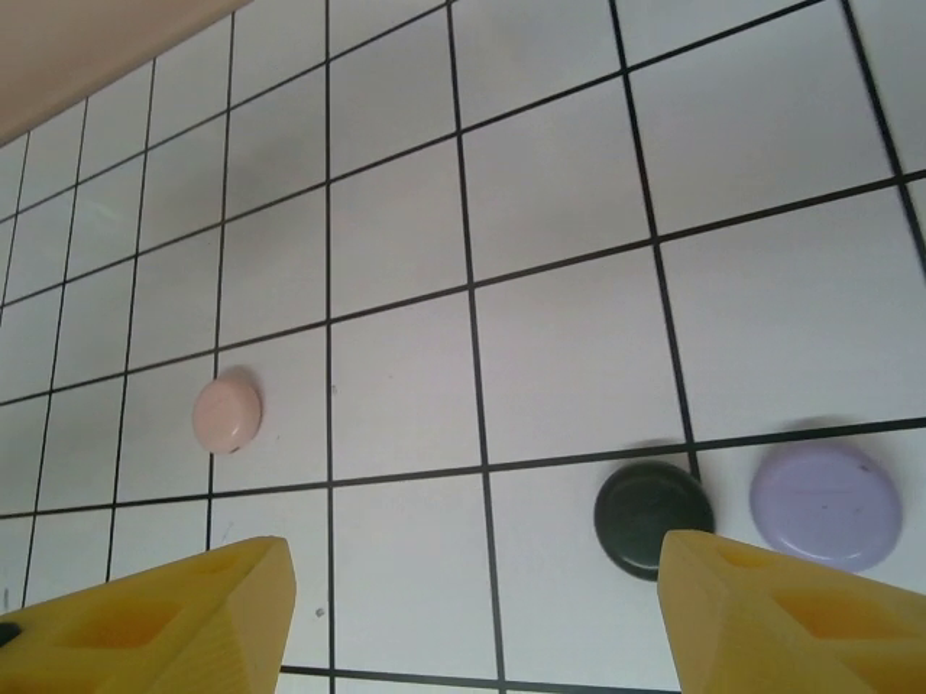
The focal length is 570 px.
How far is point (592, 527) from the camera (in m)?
0.263
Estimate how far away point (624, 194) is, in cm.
29.0
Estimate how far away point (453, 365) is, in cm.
31.4
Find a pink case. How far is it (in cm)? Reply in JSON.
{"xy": [229, 414], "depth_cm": 36.1}
